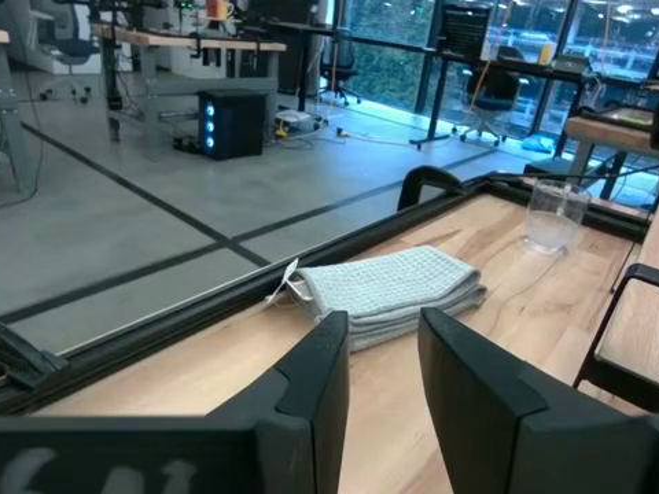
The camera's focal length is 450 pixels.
Lateral offset direction of the grey cloth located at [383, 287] relative to the TCP: left or right?
Answer: I'm going with right.
What distance along the pointing axis separates the jaws from the grey cloth? [inches]
Answer: 11.4 inches from the fingertips.
